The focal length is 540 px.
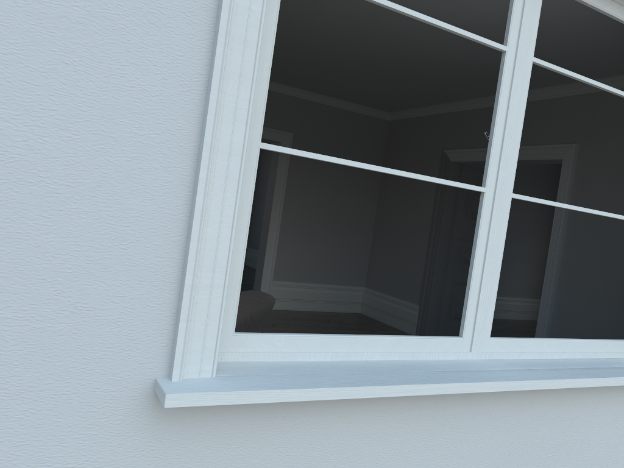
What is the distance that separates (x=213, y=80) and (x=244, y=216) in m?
0.44

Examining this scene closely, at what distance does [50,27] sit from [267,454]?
4.27 feet

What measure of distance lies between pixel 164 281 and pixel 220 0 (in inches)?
29.8

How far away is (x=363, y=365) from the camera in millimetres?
1868

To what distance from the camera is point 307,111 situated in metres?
6.76

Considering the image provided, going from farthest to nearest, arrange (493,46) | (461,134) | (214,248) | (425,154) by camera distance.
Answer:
1. (425,154)
2. (461,134)
3. (493,46)
4. (214,248)

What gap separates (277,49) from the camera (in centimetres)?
507

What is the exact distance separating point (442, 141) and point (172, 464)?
550 centimetres

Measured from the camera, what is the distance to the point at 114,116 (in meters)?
1.34

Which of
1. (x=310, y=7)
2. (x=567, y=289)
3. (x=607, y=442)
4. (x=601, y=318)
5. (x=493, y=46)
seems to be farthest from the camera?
(x=567, y=289)

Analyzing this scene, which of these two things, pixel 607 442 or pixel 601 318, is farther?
pixel 601 318

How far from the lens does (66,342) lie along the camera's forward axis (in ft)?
4.39

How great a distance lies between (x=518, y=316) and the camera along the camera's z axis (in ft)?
29.1

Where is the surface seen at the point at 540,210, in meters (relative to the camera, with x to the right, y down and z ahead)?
(3.78, -0.33, 8.93)

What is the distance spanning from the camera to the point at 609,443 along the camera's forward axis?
2.46 metres

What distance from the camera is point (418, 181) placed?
6657 mm

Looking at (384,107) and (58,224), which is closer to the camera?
(58,224)

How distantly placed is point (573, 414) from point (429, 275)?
3973 mm

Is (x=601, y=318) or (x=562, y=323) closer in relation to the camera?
(x=601, y=318)

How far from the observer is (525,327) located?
818cm

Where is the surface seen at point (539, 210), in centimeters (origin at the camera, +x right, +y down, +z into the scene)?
(376, -33, 892)

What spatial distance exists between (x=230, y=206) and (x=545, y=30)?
10.4 ft

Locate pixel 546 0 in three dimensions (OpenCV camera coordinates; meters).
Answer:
(1.42, -1.39, 3.27)
